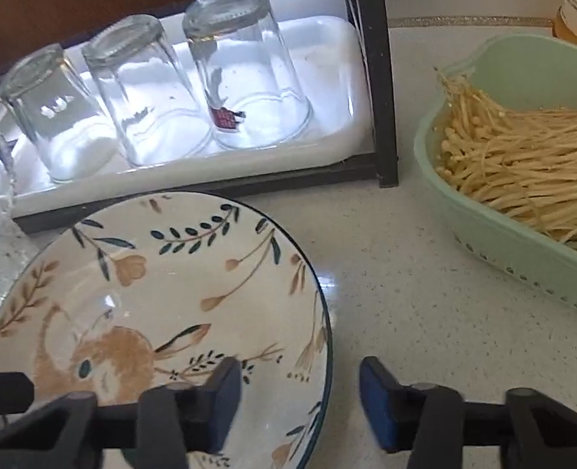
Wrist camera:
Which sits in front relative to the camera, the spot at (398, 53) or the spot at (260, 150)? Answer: The spot at (260, 150)
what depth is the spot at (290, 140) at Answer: Approximately 24.7 centimetres
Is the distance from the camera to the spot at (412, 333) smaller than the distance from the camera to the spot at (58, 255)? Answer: Yes
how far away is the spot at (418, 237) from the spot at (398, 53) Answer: Approximately 17.3 centimetres
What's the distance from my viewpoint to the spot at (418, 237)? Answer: Approximately 21.3 centimetres
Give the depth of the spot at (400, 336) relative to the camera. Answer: Approximately 18.5 centimetres
